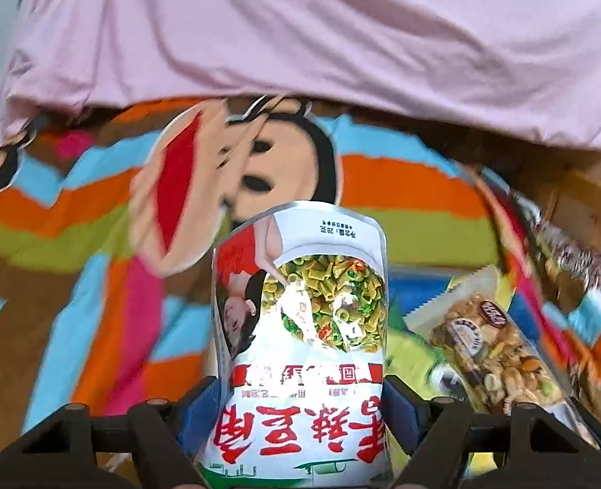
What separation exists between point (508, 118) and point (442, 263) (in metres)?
0.304

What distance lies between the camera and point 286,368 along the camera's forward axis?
0.127 meters

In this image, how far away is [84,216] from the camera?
1.347ft

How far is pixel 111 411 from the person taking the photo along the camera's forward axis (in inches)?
9.62

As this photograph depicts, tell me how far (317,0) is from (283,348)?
2.060 ft

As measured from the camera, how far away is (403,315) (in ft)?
1.335

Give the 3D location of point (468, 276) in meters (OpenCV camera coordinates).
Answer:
(0.206, 0.035, 0.430)

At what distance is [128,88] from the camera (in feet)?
1.962

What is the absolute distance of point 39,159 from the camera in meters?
0.519

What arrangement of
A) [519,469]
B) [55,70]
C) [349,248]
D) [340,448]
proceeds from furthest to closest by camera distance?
[55,70], [349,248], [340,448], [519,469]

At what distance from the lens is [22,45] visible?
500 mm

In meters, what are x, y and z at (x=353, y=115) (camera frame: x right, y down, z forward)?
(0.083, -0.206, 0.573)

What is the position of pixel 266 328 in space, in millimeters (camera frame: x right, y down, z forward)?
(-12, 30, 133)

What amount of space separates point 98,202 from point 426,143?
524mm

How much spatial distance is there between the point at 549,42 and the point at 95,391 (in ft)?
2.506

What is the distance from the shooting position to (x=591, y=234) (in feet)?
1.748

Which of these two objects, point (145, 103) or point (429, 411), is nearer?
point (429, 411)

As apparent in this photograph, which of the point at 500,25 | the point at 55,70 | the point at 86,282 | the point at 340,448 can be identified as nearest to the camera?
the point at 340,448

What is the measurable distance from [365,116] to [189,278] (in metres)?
0.390

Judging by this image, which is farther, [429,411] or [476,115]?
[476,115]

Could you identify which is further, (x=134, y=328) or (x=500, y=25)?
(x=500, y=25)

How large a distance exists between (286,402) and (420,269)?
349 millimetres

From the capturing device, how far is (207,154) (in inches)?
18.69
